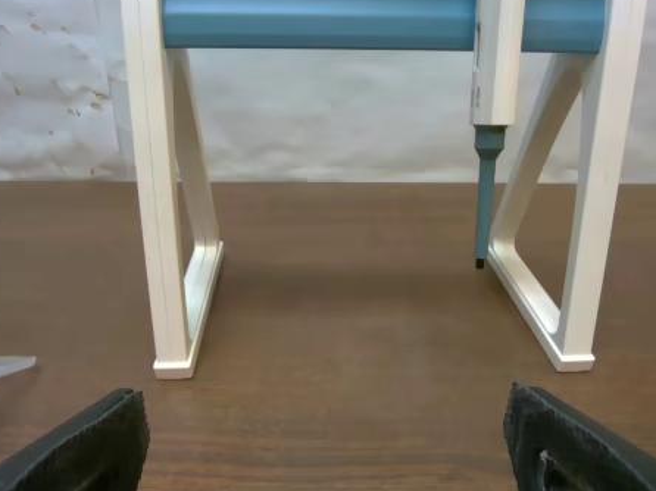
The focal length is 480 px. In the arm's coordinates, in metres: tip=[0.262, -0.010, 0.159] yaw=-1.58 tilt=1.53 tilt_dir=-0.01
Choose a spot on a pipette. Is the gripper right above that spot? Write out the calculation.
Pipette: pixel (490, 118)
Spot straight below the gripper: below the picture
Error right in the picture ~ 0.082 m
Error up in the picture ~ 0.186 m
Picture right, in the arm's axes = (cos(yaw), sin(yaw)) = (cos(-1.58), sin(-1.58)) = (-0.009, -1.000)
Picture up, in the arm's axes = (-sin(yaw), cos(yaw)) = (1.000, -0.009)
Move = error right * picture right + error up * picture up = 0.082 * (-0.009, -1.000) + 0.186 * (1.000, -0.009) = (0.185, -0.084) m
Goal = tip + move = (0.262, -0.010) + (0.185, -0.084) = (0.447, -0.094) m
Length of the move = sqrt(0.185**2 + (-0.084)**2) = 0.203 m
Lined up (within 0.02 m)? 0.203 >= 0.02, so no
